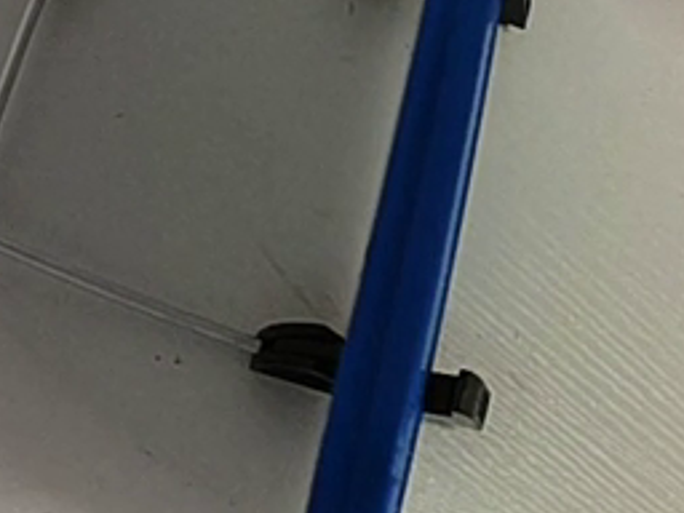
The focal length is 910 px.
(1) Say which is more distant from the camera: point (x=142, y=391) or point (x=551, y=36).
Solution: Point (x=551, y=36).
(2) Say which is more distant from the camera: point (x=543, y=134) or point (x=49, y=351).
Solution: Point (x=543, y=134).
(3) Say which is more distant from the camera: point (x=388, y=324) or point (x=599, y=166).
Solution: Point (x=599, y=166).
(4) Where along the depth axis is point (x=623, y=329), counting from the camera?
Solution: Around 328 mm.
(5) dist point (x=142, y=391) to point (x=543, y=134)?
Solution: Around 177 mm.
